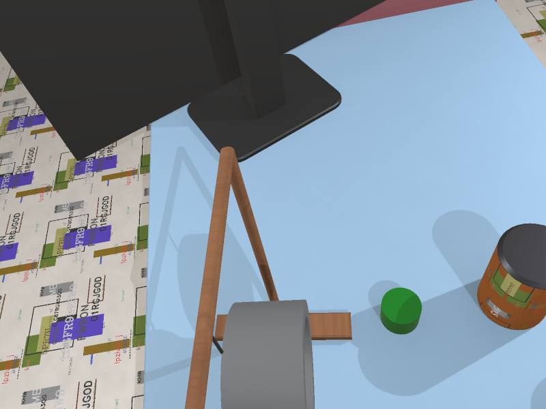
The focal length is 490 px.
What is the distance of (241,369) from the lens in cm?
28.2

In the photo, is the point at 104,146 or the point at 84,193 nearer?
the point at 104,146

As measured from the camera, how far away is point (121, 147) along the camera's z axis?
5.519 feet

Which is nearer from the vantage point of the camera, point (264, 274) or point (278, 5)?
point (264, 274)

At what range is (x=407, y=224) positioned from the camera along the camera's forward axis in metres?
0.641

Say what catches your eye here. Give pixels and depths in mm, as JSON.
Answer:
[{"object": "can", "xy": [516, 279], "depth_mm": 466}, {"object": "monitor", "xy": [172, 65], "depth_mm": 660}, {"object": "cylinder", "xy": [400, 311], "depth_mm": 542}]

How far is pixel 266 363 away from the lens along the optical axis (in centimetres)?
28.1

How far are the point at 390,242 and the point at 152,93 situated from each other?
0.379 metres

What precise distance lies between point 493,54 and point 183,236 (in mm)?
586

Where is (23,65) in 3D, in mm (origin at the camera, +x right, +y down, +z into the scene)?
(-283, -158, 553)

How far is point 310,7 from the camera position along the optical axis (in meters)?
0.724

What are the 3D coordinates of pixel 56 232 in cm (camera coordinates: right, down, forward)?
(-66.7, 8.5, 150.2)

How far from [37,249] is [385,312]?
1.251 meters

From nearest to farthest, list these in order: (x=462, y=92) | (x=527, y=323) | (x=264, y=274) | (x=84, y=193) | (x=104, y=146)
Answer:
1. (x=264, y=274)
2. (x=527, y=323)
3. (x=104, y=146)
4. (x=462, y=92)
5. (x=84, y=193)

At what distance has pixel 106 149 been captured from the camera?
1.686m

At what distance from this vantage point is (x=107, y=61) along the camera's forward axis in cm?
60.6

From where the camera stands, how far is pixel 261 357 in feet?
0.929

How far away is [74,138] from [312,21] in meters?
0.388
